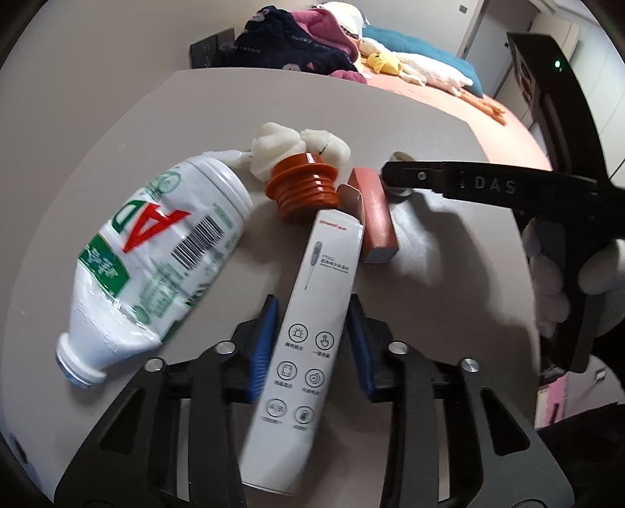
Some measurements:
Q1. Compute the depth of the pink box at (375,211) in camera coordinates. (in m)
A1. 0.143 metres.

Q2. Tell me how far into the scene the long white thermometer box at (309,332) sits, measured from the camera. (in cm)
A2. 9.6 centimetres.

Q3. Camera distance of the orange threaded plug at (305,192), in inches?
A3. 4.9 inches.

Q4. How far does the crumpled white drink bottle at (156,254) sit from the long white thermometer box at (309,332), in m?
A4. 0.079 metres.

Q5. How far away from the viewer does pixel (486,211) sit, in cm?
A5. 19.4 centimetres.

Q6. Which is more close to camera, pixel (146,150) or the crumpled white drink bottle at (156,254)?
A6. The crumpled white drink bottle at (156,254).

